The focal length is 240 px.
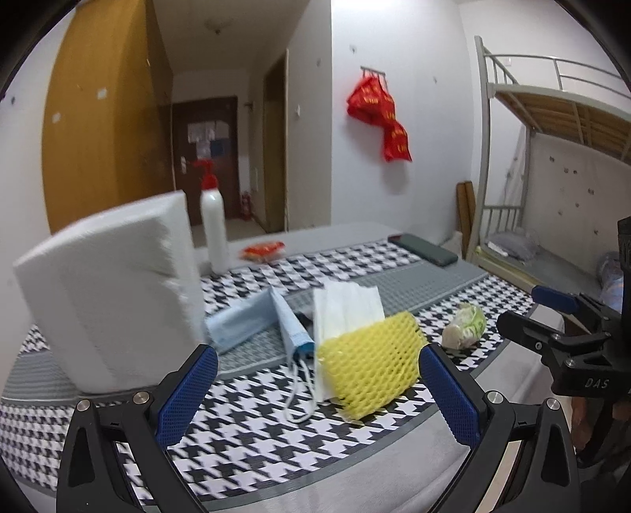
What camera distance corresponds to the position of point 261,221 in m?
3.193

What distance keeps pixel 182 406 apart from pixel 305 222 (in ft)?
6.132

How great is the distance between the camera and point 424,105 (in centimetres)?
140.0

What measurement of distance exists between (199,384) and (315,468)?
0.119 metres

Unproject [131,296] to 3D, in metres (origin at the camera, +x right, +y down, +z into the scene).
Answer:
(-0.144, 0.017, 0.147)

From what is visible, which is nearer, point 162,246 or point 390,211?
point 162,246

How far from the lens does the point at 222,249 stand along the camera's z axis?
15.49 inches

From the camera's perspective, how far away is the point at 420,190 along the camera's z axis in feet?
5.624

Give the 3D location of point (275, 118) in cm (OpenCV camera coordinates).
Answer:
(-47.7, -177.4, 231.2)

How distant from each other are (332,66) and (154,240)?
153.0cm

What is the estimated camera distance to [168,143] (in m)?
2.551

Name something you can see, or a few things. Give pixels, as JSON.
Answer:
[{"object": "net", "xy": [369, 361]}]

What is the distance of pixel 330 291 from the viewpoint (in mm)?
257

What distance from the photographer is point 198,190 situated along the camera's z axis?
3.267 meters

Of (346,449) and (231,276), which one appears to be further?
(231,276)

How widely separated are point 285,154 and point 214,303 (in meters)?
1.998

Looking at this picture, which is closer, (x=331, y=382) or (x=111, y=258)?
(x=111, y=258)

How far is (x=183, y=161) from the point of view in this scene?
297.7 centimetres
